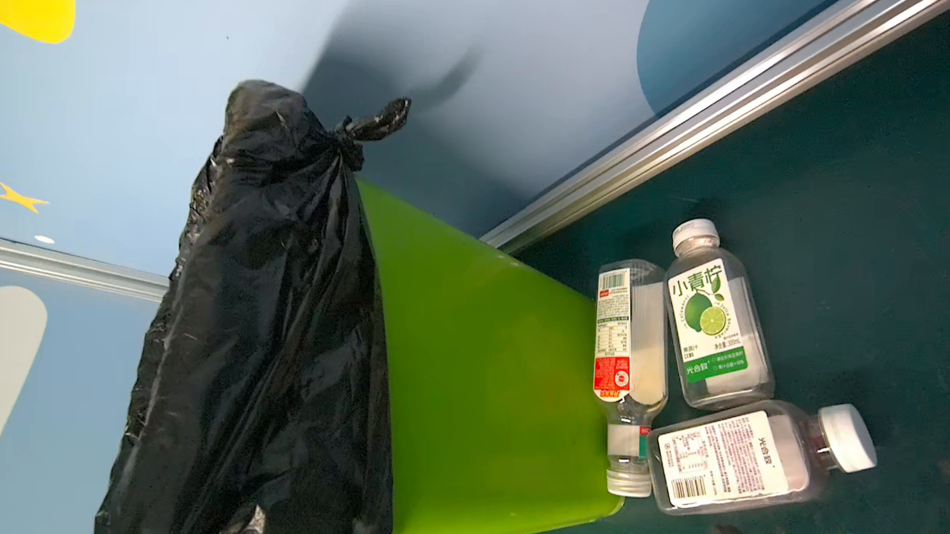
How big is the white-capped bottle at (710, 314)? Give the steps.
True size: about 16.0 cm
Endpoints: (689, 221), (732, 405)
Size in pixels = sqrt((732 - 689)^2 + (405 - 221)^2) = 189 px
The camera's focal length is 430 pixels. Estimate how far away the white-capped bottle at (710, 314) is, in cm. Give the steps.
Distance from the camera = focal length * true size / size in pixels = 430 * 16.0 / 189 = 36.4 cm
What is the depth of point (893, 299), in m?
0.31
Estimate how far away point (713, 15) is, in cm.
34.4
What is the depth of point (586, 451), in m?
0.40
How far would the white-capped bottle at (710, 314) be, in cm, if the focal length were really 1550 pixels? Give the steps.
Distance from the camera = focal length * true size / size in pixels = 1550 * 16.0 / 189 = 131.2 cm
